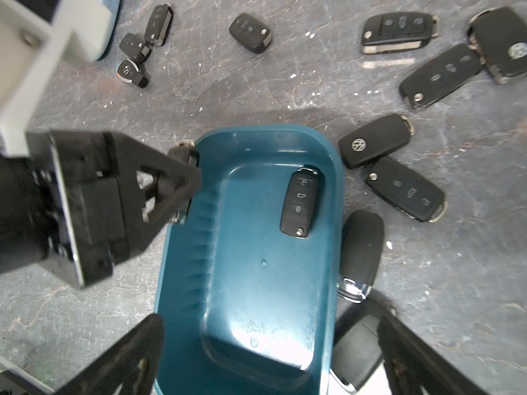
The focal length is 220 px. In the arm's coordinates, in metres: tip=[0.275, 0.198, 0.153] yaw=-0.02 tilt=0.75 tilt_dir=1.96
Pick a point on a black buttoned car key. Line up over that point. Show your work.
Black buttoned car key: pixel (394, 32)
Spot straight below the gripper: (323, 281)
Error right in the picture ~ 0.083 m
Error up in the picture ~ 0.227 m
Picture right, in the arm's axes = (cos(yaw), sin(yaw)) = (cos(-0.02), sin(-0.02)) = (1.000, -0.020)
Picture up, in the arm's axes = (-sin(yaw), cos(yaw)) = (0.020, 1.000)
Move = error right * picture right + error up * picture up = 0.083 * (1.000, -0.020) + 0.227 * (0.020, 1.000) = (0.088, 0.225) m
New position = tip + move = (0.275, 0.198) + (0.088, 0.225) = (0.363, 0.423) m
Length of the move = sqrt(0.088**2 + 0.225**2) = 0.242 m
Lined up to begin with (within 0.02 m)? 0.242 >= 0.02, so no
